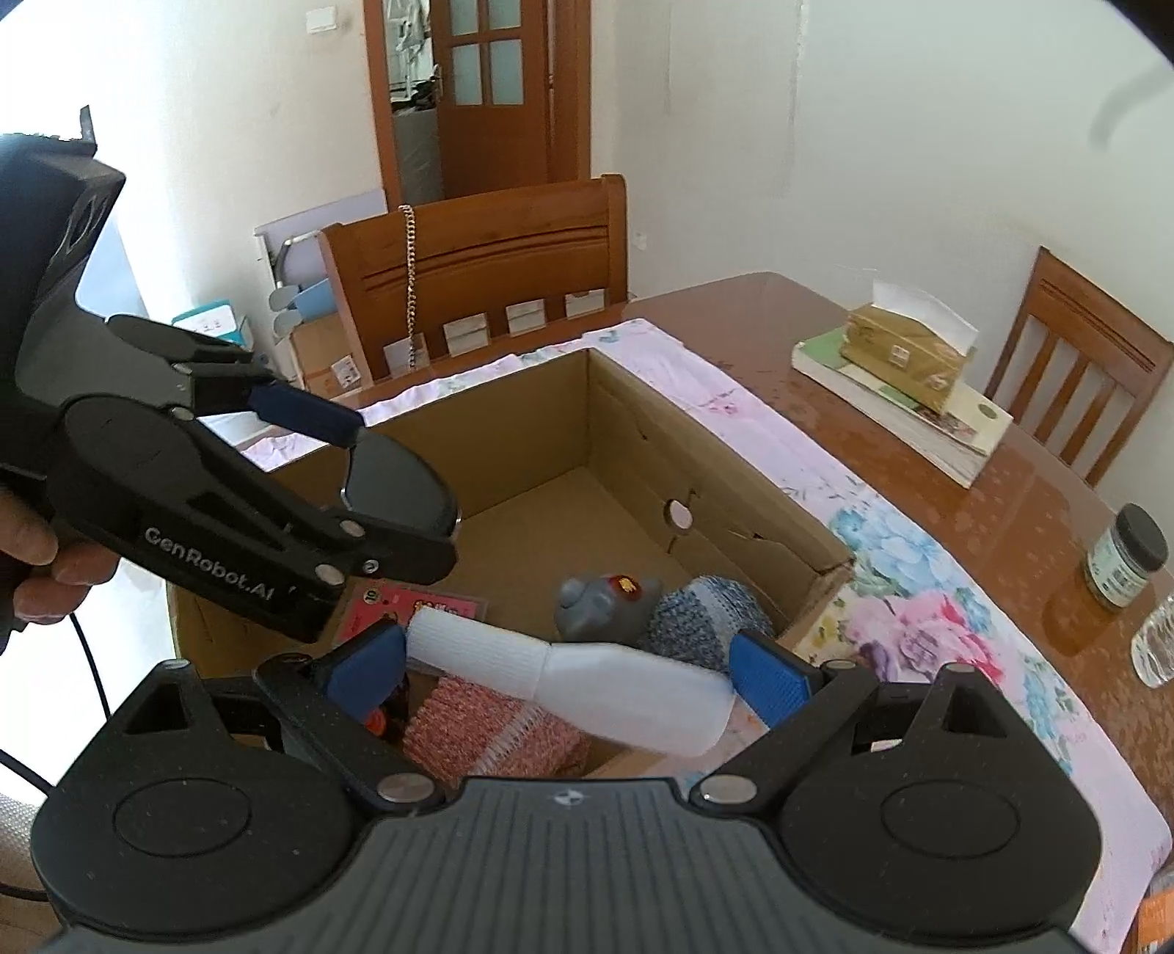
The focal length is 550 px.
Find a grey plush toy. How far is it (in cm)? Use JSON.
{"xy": [599, 595], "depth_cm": 26.1}
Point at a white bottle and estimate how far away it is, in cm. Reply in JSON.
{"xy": [608, 682], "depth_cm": 12.0}
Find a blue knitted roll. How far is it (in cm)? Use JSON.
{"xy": [708, 613], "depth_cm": 28.8}
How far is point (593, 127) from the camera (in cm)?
171.2
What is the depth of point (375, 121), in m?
1.305
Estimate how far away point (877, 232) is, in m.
1.099
